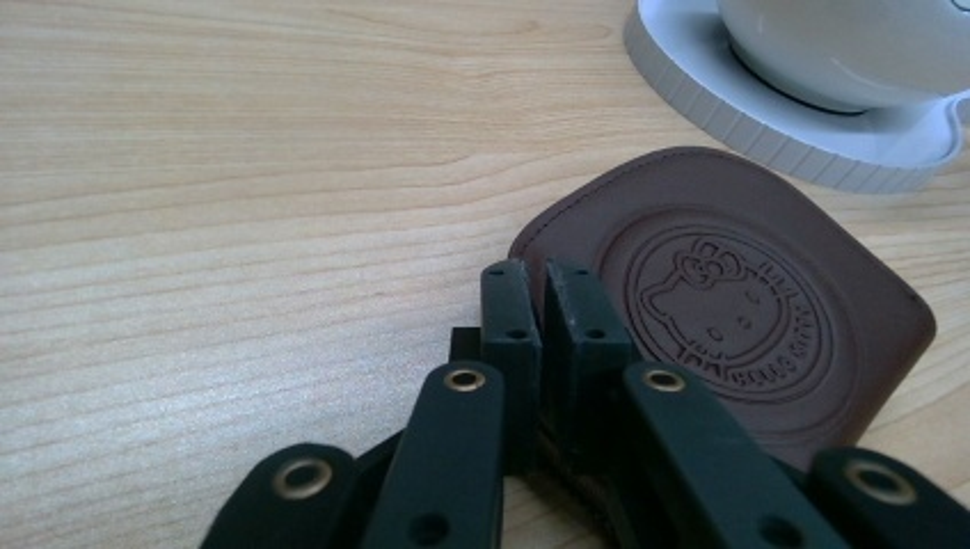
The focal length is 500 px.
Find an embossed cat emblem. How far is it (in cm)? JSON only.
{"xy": [730, 314], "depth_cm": 11.6}
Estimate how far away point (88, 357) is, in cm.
10.5
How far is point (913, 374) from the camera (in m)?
0.15
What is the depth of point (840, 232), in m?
0.14
